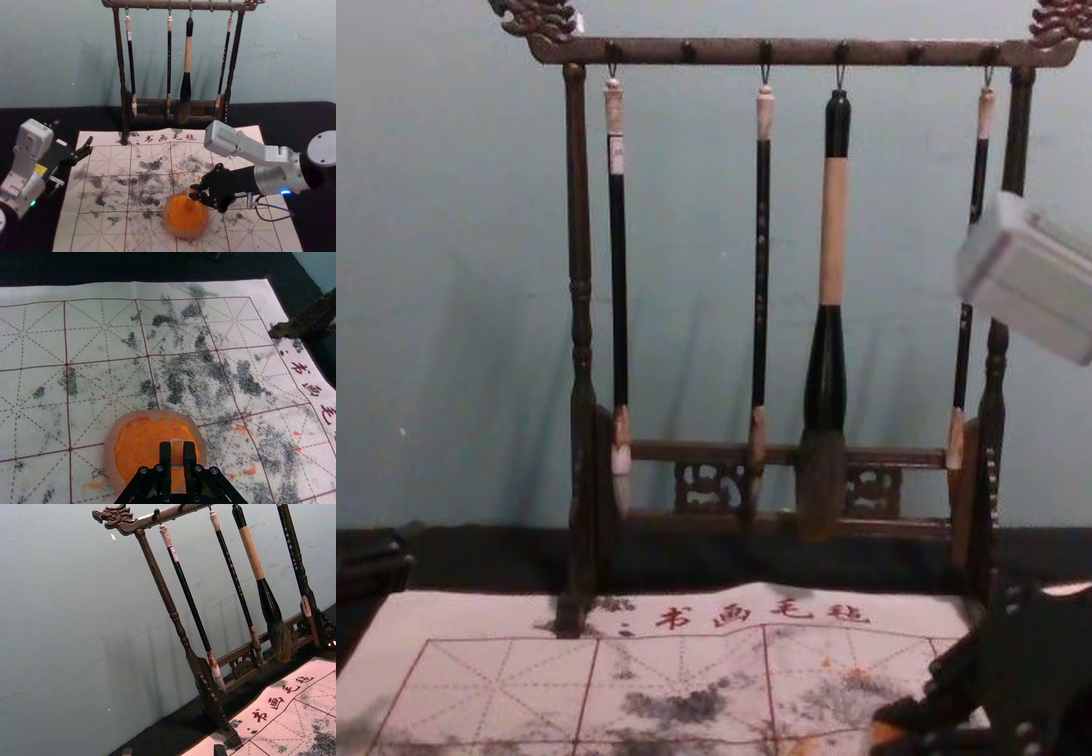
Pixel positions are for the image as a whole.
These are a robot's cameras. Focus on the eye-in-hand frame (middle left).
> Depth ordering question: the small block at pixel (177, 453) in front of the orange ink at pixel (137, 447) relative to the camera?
Yes
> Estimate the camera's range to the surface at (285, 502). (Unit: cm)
24.2 cm
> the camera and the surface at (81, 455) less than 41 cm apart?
Yes
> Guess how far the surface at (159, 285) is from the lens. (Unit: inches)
14.3 in
